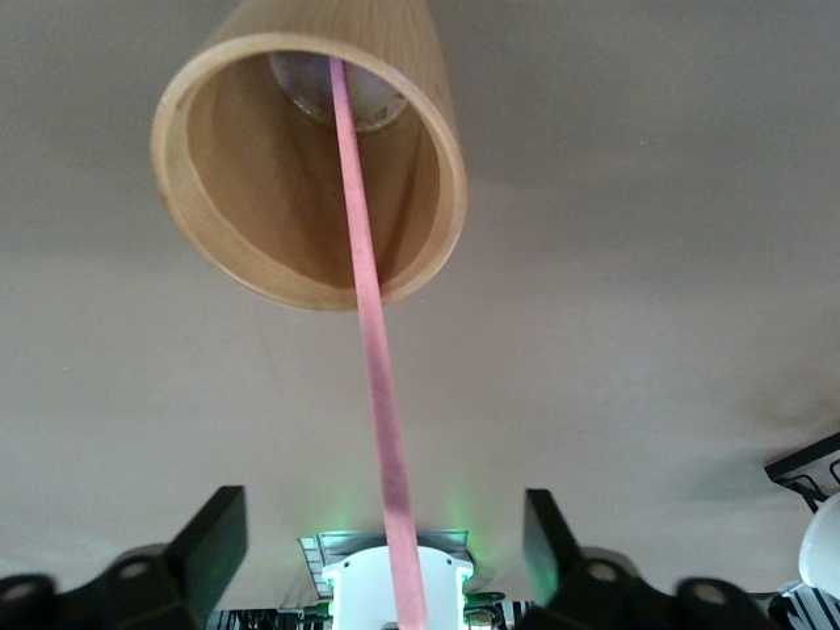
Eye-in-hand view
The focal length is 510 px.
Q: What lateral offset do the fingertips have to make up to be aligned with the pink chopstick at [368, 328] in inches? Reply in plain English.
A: Around 0.2 inches to the left.
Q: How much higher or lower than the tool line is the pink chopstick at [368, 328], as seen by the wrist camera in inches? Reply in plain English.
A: 2.3 inches up relative to the gripper axis.
